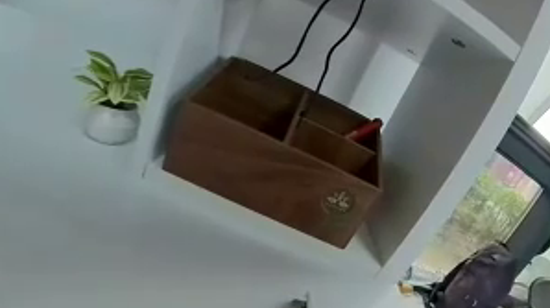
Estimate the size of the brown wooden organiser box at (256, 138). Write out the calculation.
Physical size ≈ 18.8 cm
Edges: (181, 104), (379, 194)
Apparent size = √((379 - 181)² + (194 - 104)²) = 217 px
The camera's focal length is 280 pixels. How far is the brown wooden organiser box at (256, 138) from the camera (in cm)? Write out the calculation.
Distance = focal length × physical size / apparent size = 280 × 18.8 / 217 = 24.3 cm
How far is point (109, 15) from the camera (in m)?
0.469
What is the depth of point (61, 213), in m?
0.164
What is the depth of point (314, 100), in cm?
31.1
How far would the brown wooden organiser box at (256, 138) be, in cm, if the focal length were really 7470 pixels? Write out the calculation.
Distance = focal length × physical size / apparent size = 7470 × 18.8 / 217 = 647.2 cm
